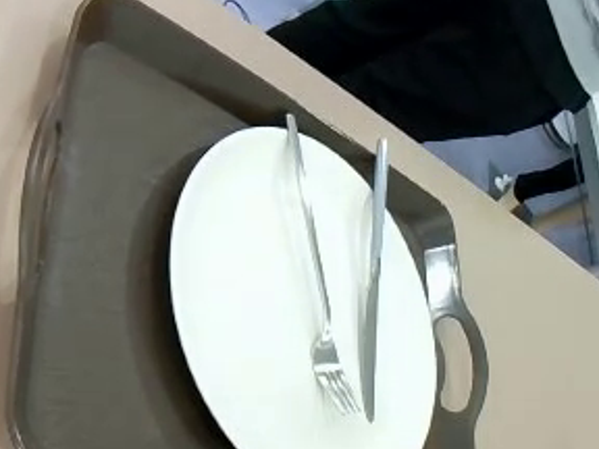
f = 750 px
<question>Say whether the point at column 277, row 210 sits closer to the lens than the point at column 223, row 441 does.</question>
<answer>Nope</answer>
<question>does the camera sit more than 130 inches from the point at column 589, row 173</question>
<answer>Nope</answer>
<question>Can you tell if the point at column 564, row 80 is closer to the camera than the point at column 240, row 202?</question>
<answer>Nope</answer>
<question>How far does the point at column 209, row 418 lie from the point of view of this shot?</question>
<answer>About 16.2 inches</answer>
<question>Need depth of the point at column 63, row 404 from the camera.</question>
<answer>About 13.8 inches</answer>
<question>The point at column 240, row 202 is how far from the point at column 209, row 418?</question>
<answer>About 5.5 inches</answer>
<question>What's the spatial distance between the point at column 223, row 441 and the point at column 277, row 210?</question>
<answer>About 6.3 inches</answer>
